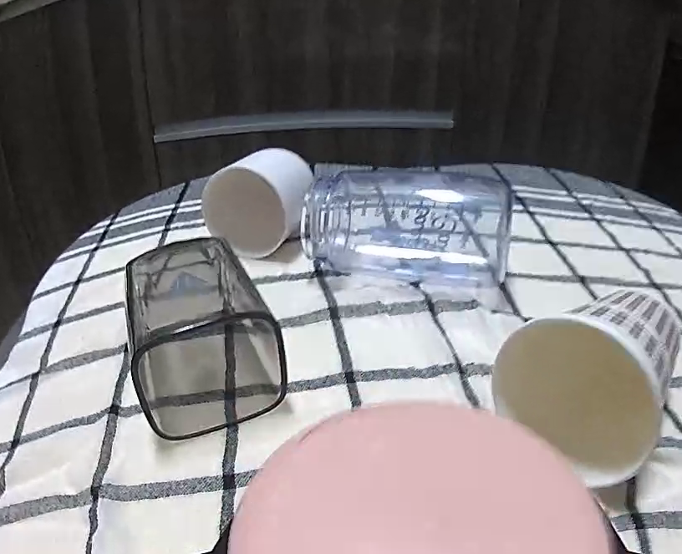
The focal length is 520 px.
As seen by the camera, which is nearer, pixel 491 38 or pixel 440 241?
pixel 440 241

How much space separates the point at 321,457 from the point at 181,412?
0.177 m

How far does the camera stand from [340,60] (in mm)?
908

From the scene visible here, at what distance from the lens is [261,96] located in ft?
3.104

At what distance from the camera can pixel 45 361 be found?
276mm

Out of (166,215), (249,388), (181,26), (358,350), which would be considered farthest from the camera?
(181,26)

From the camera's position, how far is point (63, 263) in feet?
1.267

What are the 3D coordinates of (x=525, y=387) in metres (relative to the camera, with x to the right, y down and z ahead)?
(0.075, 0.044, 0.196)

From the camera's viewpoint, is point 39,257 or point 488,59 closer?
point 488,59

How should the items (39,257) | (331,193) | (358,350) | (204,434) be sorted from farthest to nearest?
(39,257), (331,193), (358,350), (204,434)

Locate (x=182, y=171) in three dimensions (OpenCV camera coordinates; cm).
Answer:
(-33.1, -22.6, 102.3)

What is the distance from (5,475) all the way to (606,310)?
286 millimetres

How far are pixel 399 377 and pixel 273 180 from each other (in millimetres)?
159

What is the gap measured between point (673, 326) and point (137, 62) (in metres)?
1.001

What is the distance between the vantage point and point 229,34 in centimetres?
88.0

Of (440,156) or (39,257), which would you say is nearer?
(440,156)

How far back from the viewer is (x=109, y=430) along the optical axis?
0.740 feet

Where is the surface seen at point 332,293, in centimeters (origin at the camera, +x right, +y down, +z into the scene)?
(-0.5, 1.0, 31.9)

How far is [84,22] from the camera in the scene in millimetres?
844

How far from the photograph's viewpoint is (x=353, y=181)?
12.37 inches

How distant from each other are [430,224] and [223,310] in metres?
0.151

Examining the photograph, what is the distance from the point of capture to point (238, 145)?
0.998m

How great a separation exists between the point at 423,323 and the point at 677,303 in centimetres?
18.6
